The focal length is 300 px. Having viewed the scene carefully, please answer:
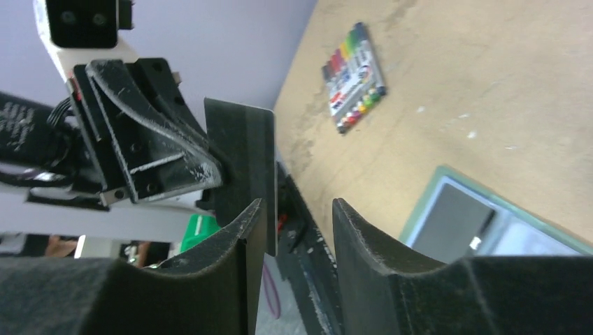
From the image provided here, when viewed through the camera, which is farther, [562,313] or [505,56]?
[505,56]

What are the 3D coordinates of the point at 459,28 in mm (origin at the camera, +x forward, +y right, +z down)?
(304, 158, -146)

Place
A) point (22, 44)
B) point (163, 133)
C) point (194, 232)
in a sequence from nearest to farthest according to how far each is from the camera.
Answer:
point (163, 133) → point (22, 44) → point (194, 232)

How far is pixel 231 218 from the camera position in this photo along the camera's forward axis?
0.618ft

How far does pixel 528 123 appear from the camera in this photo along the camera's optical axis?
0.766 feet

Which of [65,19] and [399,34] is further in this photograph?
[399,34]

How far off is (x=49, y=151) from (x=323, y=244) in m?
0.332

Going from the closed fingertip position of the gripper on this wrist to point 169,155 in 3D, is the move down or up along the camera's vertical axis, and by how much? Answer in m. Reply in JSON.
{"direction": "up", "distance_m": 0.027}

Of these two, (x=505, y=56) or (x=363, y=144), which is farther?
(x=363, y=144)

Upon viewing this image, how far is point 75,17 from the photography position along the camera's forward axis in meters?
0.204

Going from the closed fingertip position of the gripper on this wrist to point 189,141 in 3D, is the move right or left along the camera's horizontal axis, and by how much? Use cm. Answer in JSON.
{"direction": "left", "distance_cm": 6.7}

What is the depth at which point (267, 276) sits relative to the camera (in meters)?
0.576

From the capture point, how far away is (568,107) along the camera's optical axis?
0.699 feet

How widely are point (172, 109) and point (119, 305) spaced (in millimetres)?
196

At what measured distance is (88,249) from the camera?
1033mm

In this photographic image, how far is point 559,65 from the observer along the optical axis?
8.74 inches

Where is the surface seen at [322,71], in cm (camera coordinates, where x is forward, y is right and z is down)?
(50.7, 3.3, -16.9)

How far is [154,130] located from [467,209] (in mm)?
253

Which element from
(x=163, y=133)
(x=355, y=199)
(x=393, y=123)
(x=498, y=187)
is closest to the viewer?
(x=163, y=133)

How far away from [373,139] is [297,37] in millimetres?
414

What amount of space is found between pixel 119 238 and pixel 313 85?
2.836 ft

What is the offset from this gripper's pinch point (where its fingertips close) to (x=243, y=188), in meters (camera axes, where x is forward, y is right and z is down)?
(0.024, -0.032, -0.006)

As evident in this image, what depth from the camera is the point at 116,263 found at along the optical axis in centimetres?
3.4

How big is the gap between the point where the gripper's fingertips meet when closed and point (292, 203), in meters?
0.381

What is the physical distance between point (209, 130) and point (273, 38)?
57.2cm

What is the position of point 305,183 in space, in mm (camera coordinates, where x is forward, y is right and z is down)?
(528, 5, 18)

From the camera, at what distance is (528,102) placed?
0.774ft
